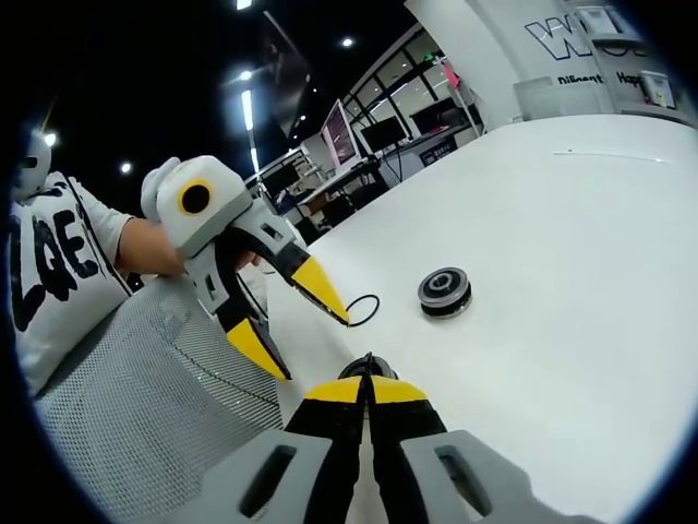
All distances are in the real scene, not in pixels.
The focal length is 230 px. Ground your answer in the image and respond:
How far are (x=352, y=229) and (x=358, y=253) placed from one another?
150mm

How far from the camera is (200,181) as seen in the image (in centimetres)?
12.8

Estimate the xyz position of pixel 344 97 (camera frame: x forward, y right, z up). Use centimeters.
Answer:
(371.1, -32.9, 342.6)

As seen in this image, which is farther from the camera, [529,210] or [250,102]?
[250,102]

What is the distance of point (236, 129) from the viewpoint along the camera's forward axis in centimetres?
288.3

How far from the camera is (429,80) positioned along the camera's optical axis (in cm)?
254.1

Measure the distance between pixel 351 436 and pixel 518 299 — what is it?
14.2cm

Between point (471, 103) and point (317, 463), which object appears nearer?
point (317, 463)

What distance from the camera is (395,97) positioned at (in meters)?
3.260

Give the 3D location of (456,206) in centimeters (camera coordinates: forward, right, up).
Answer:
(32.1, 14.6, 9.3)

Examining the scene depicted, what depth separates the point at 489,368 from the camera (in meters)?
0.111

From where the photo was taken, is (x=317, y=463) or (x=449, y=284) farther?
(x=449, y=284)

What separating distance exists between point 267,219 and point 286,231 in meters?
0.023

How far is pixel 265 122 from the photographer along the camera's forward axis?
127.37 inches

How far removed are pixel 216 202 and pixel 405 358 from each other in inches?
7.19

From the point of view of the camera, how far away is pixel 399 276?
0.819ft

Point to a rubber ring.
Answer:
(362, 309)

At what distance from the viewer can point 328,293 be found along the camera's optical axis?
144 mm
